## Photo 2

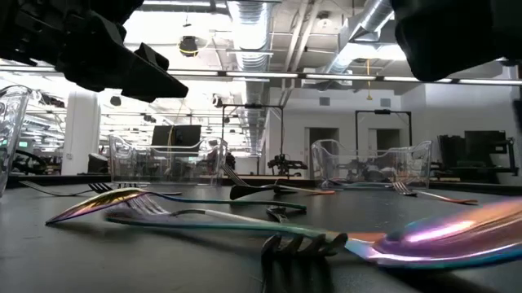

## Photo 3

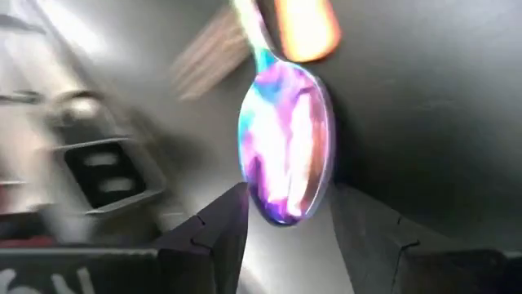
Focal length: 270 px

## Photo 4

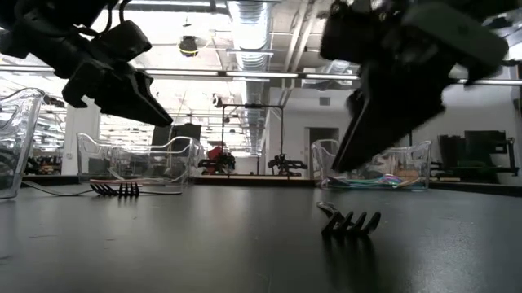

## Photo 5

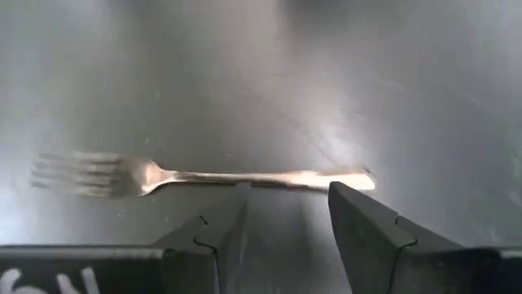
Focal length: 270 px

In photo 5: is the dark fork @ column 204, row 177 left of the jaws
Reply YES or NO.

YES.

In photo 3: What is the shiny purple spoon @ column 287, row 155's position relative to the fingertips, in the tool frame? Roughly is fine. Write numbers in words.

Left two millimetres; up eighteen millimetres; back four millimetres.

